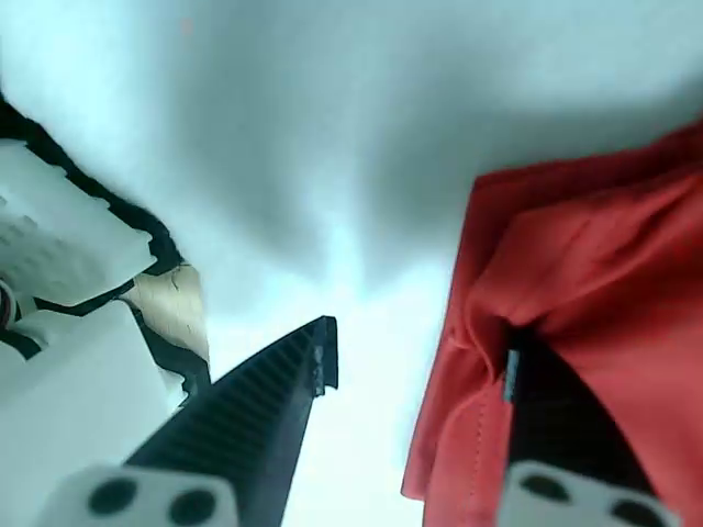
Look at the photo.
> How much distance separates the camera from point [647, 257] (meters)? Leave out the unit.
0.096
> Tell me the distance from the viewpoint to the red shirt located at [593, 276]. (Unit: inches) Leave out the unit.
4.0
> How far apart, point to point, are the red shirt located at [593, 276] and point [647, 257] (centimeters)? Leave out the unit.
1.0
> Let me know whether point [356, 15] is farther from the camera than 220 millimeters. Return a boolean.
False
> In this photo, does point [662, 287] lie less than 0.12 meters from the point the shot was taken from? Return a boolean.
True
